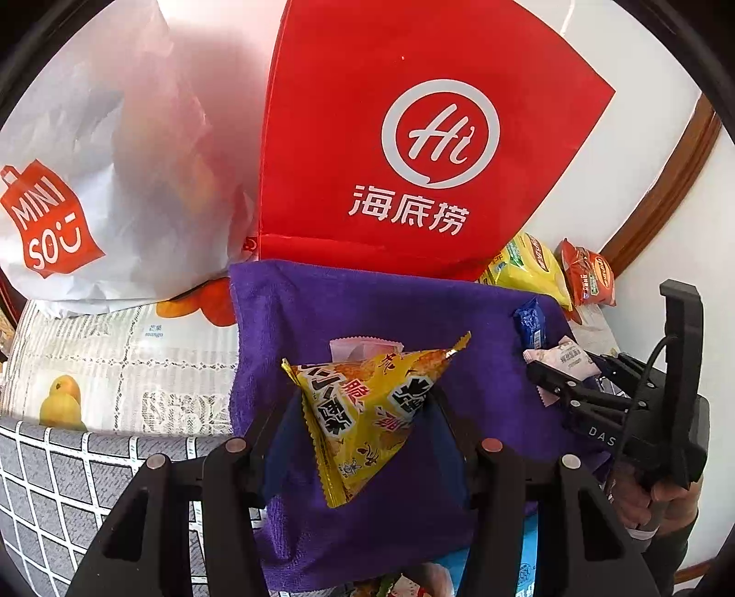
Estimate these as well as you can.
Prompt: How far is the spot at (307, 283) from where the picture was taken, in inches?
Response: Approximately 8.2 inches

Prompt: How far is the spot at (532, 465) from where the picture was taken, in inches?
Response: Approximately 2.6 inches

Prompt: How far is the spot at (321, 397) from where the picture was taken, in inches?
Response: Approximately 4.3 inches

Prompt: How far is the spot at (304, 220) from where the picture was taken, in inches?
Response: Approximately 7.8 inches

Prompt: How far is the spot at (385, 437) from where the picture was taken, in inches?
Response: Approximately 4.2 inches

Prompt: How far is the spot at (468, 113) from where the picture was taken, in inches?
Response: Approximately 5.4 inches

